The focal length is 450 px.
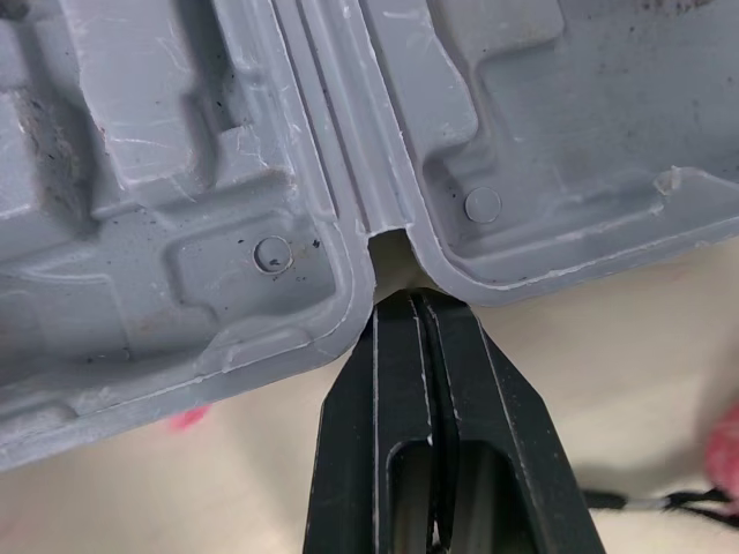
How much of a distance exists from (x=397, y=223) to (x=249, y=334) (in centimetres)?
3.4

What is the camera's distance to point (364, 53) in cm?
8.5

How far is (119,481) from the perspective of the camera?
10.1 cm

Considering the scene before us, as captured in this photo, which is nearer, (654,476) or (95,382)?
(95,382)

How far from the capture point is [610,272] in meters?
0.086

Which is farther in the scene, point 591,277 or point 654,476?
point 654,476

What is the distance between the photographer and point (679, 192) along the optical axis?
91mm

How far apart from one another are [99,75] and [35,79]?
1.7 cm

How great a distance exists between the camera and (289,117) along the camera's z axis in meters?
0.084

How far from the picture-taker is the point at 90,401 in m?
0.081

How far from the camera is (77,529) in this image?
0.101 m

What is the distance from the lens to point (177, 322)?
103 mm

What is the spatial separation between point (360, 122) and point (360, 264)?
0.027m

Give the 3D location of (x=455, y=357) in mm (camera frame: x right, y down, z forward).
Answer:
(12, 13, 69)

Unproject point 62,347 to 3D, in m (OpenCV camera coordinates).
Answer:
(-0.070, 0.017, 0.101)

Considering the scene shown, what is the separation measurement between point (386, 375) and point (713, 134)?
104 mm

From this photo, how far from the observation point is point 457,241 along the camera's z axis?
101mm

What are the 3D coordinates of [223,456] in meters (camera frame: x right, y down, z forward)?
(-0.034, 0.042, 0.103)

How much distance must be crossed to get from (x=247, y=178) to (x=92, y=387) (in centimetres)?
5.0

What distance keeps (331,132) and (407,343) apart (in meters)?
0.041

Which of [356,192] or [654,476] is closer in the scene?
[356,192]
